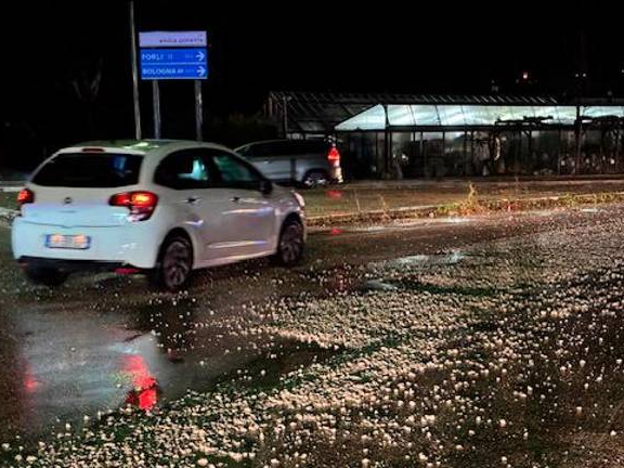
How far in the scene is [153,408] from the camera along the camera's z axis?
228 inches

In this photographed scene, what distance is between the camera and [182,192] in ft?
32.1

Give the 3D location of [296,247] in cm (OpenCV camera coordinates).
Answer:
(-22, 19, 1186)

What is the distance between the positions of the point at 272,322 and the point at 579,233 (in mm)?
8403

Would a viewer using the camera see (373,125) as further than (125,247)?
Yes

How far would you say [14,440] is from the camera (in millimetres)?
5257

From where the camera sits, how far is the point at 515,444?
201 inches

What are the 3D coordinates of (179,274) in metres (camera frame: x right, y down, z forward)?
(-1.51, 0.46, 9.83)

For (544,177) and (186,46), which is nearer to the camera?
(186,46)

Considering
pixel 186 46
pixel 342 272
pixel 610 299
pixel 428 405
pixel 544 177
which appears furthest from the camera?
pixel 544 177

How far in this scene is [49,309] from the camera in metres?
8.94

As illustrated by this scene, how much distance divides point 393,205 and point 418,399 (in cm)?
1406

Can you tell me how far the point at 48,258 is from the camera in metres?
9.58

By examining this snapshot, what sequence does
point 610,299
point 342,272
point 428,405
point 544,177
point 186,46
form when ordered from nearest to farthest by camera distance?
point 428,405, point 610,299, point 342,272, point 186,46, point 544,177

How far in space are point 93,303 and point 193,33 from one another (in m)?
13.4

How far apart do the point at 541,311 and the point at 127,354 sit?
4.04 meters

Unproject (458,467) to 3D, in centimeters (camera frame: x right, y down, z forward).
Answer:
(82, 131, 478)

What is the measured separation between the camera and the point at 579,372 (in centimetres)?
654

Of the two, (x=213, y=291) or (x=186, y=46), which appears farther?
(x=186, y=46)

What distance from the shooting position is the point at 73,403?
5.94 meters

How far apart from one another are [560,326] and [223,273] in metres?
4.69

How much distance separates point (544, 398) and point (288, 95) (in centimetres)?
3002

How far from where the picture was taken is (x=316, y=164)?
87.4ft
